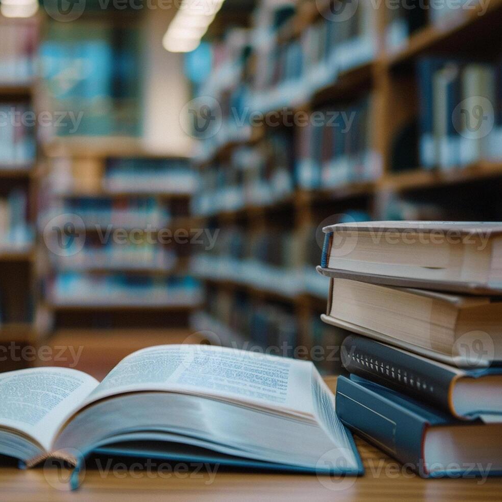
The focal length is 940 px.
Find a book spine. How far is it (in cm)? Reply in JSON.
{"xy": [398, 370], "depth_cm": 69.0}
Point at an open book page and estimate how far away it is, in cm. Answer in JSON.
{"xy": [215, 376], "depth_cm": 69.9}
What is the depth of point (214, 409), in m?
0.679
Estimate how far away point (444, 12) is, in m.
1.018
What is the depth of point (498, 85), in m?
0.963
